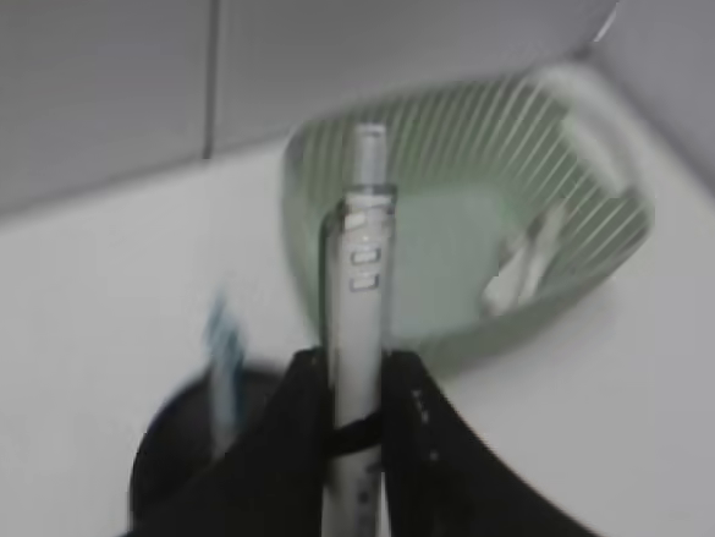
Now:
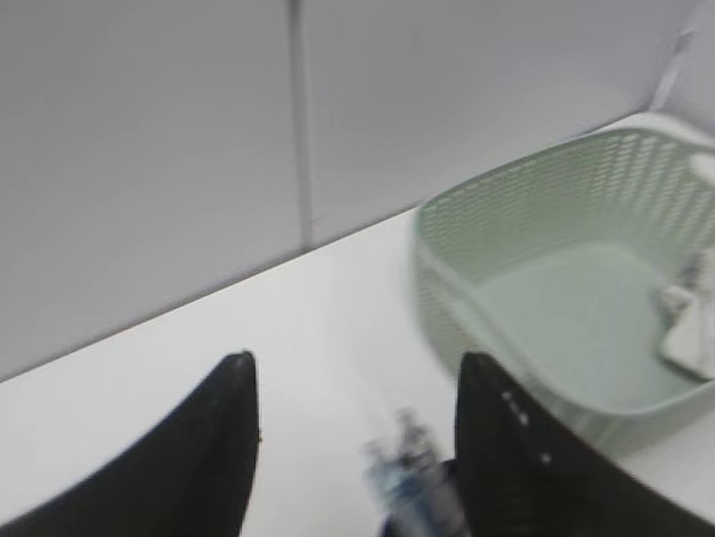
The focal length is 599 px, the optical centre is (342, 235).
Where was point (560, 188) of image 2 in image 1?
[445, 130]
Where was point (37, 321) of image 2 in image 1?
out of view
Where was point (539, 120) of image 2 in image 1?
[452, 64]
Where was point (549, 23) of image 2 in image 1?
out of view
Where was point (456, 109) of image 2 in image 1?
[366, 40]
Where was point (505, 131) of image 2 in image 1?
[417, 70]
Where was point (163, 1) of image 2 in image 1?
out of view
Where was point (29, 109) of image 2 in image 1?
out of view
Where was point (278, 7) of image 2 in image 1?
out of view
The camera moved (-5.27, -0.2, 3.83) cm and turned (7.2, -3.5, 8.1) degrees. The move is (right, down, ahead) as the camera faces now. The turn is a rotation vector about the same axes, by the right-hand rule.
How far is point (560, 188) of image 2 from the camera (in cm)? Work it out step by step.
Same point in image 1: (445, 130)
Lens distortion: small
Corrected for the turn = (445, 130) rotated by (-7.2, 3.5, -8.1) degrees = (471, 189)
Disparity in x = 471 - 560 = -89 px
Pixels from centre = 471 - 342 = 129 px
Depth = (focal length * move right - pixels from centre * move ahead) / disparity = (599 * (-5.27) - 129 * 3.83) / (-89) = (-3156.73 - 494.07) / (-89) = -3650.8 / (-89) = 41.0 cm
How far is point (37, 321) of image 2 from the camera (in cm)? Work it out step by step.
Same point in image 1: out of view, so can't triangulate
Estimated depth ≈ 33.0 cm
